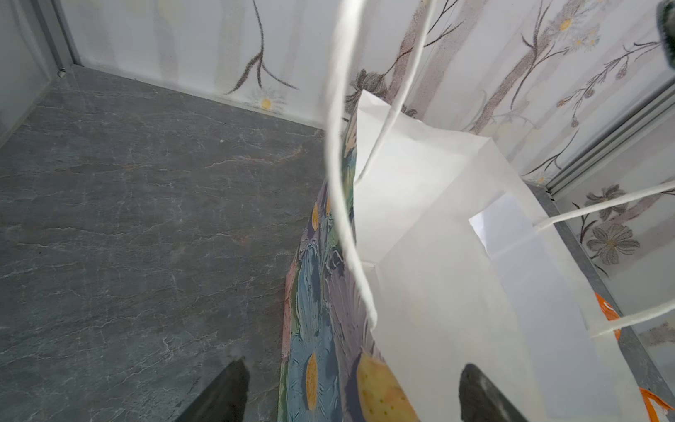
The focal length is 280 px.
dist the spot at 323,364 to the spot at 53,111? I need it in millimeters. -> Looks like 503mm.
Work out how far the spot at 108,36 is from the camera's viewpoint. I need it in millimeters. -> It's roughly 476mm from the lens.
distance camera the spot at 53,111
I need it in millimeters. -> The spot at 53,111 sits about 407mm away.
